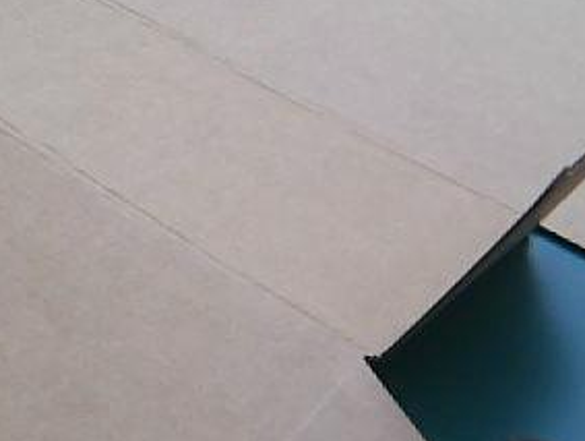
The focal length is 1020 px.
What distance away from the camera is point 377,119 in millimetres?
391

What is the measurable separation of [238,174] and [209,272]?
48 millimetres

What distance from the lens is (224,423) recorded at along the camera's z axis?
0.295 meters

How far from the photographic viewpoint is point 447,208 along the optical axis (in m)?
0.360

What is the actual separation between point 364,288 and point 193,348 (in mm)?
60

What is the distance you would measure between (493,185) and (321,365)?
10.0cm

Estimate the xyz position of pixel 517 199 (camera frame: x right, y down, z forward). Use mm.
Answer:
(76, -7, 363)

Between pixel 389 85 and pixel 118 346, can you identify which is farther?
pixel 389 85

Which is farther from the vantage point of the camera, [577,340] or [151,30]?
[151,30]

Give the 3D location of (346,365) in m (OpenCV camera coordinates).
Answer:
(0.016, 0.044, 0.311)

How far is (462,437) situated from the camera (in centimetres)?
29.8

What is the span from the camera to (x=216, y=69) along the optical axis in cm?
41.0

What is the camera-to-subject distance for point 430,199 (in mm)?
362

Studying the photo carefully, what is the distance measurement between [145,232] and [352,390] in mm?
92

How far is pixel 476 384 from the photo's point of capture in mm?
312

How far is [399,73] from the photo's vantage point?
0.410m

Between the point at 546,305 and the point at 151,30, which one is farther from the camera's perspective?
the point at 151,30

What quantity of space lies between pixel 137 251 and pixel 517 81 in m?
0.165

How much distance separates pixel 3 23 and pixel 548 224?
0.237 meters

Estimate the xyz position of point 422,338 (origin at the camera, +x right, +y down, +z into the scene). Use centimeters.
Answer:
(4.0, 3.6, 32.2)

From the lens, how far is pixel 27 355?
0.309 m
